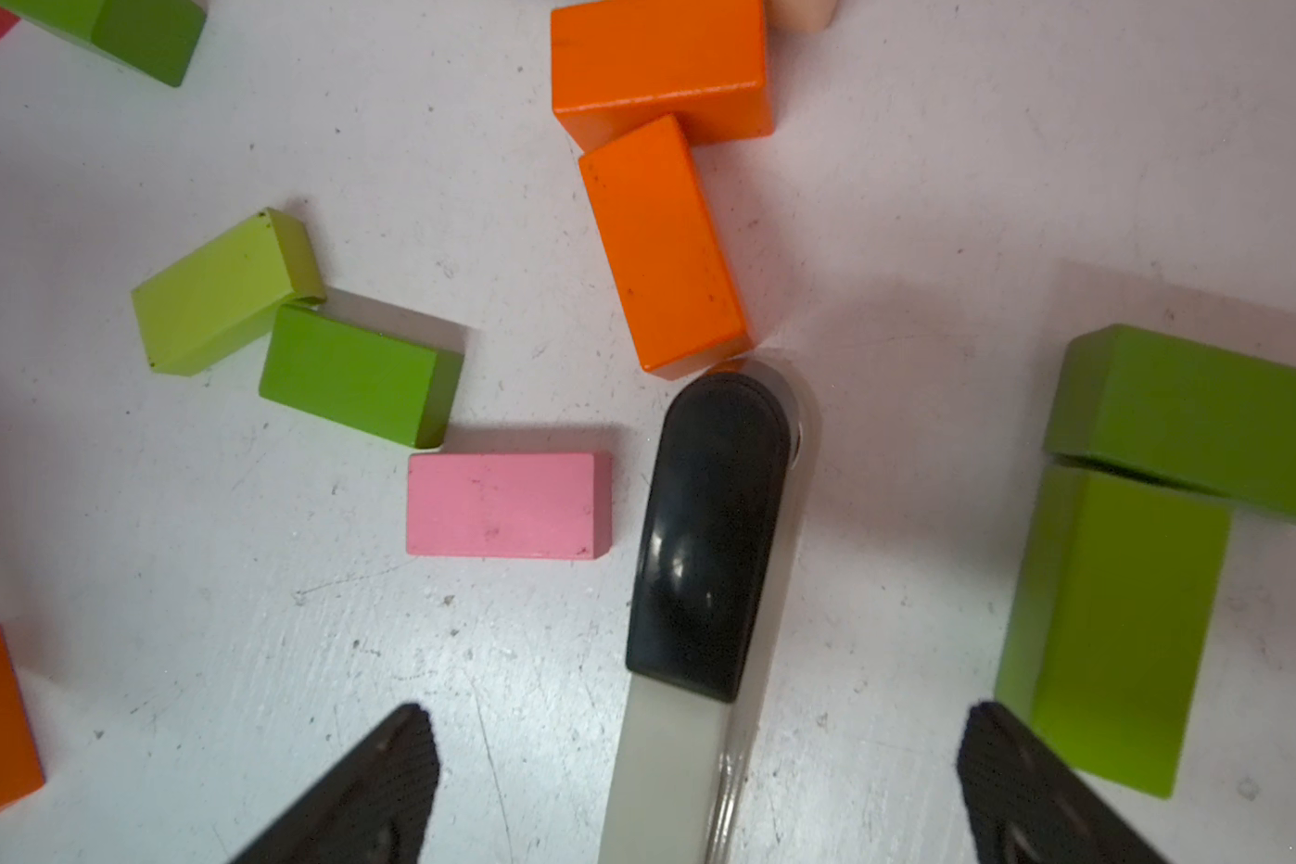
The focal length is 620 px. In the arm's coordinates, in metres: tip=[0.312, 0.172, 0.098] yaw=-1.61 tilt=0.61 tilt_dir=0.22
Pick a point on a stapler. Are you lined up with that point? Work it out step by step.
Stapler: pixel (711, 523)
Going straight down, the gripper lands at: (741, 666)
Error right in the picture ~ -0.006 m
Error up in the picture ~ 0.027 m
Picture right, in the arm's axes = (cos(yaw), sin(yaw)) = (cos(-1.61), sin(-1.61)) = (-0.039, -0.999)
Picture up, in the arm's axes = (-sin(yaw), cos(yaw)) = (0.999, -0.039)
Move = error right * picture right + error up * picture up = -0.006 * (-0.039, -0.999) + 0.027 * (0.999, -0.039) = (0.027, 0.005) m
Goal = tip + move = (0.312, 0.172) + (0.027, 0.005) = (0.339, 0.177) m
Distance to move = sqrt(0.027**2 + 0.005**2) = 0.027 m
Lined up (within 0.02 m)? 0.027 >= 0.02, so no
